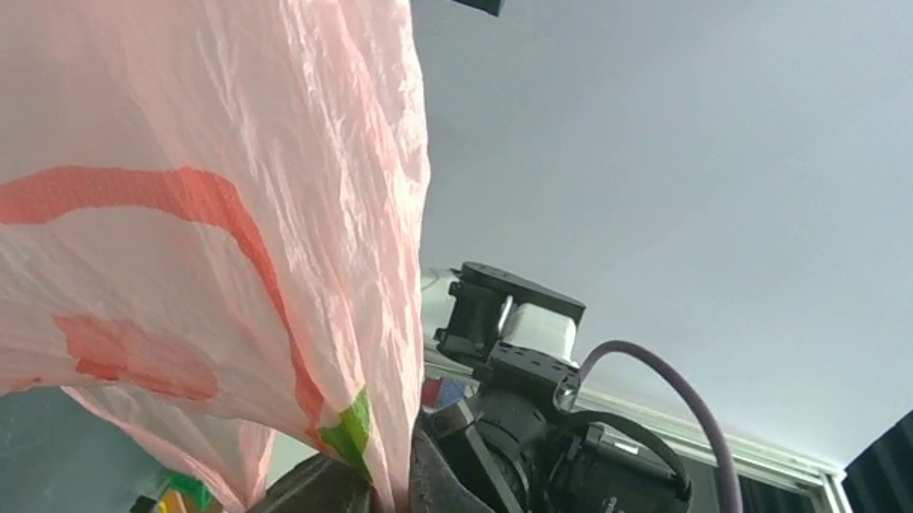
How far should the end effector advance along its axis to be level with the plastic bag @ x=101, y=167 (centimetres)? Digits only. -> 3
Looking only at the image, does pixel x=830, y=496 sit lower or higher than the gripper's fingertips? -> lower
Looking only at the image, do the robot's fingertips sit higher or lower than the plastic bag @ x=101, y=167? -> lower
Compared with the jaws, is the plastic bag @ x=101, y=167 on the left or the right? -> left
